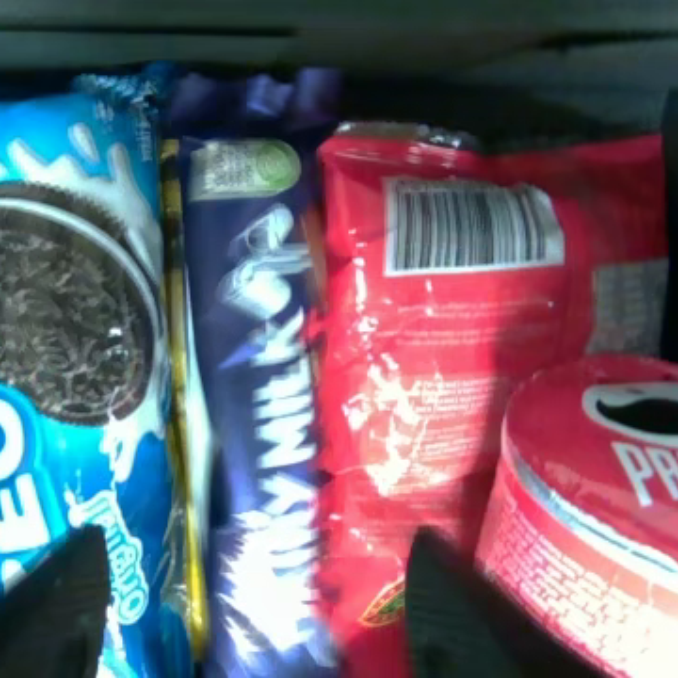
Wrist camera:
If motion from the purple milk chocolate bar at (257, 379)'s position to the Oreo packet at (49, 321)'s position continued one more equal step, would it end up to the right or left of the Oreo packet at (49, 321)?
a. left
b. right
a

If a person described the red snack packet at (435, 358) as being to the left of the Oreo packet at (49, 321) here, did they make an error?
a. no
b. yes
b

If you nudge a selection box from the red snack packet at (435, 358) to the purple milk chocolate bar at (257, 379) on this image using arrow keys, do you press right or left?
a. left
b. right
a

